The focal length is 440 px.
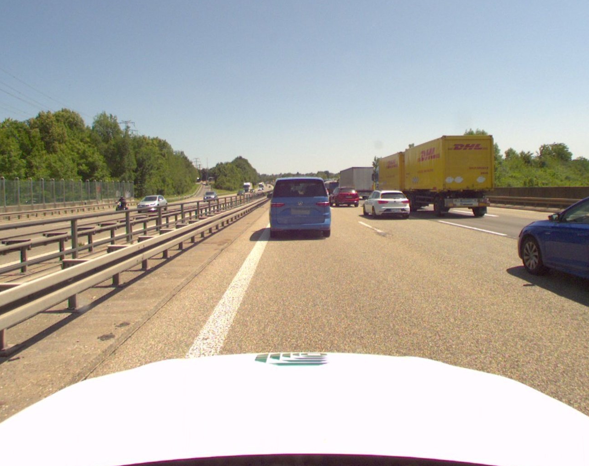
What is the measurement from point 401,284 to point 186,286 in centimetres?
336

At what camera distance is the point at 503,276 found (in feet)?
24.4

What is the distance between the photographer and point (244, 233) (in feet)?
50.5

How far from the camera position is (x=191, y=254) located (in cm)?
983

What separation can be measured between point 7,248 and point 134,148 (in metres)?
76.2

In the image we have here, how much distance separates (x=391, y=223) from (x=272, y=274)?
1184 centimetres

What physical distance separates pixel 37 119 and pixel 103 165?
13.8 m

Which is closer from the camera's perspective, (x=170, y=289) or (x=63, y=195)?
(x=170, y=289)

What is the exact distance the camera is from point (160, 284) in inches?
268

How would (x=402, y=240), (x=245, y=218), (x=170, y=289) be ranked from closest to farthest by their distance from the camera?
(x=170, y=289) → (x=402, y=240) → (x=245, y=218)

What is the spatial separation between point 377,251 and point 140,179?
2949 inches

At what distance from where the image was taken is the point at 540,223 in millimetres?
7677

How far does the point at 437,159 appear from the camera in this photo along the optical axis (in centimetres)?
2263

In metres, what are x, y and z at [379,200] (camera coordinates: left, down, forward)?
(-4.06, -1.61, 21.45)

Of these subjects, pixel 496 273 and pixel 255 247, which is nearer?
pixel 496 273

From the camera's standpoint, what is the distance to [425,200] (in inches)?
1091

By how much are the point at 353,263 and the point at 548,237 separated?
11.1 feet

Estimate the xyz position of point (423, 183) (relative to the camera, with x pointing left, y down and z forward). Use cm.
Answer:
(-732, -284, 2535)

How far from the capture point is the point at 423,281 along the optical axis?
23.3 feet

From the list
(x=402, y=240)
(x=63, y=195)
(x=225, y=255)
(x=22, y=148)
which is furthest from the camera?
(x=22, y=148)

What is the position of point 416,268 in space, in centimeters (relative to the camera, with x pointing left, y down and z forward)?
(-224, 62, 837)

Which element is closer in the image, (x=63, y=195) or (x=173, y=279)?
(x=173, y=279)

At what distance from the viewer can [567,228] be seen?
6.78 meters
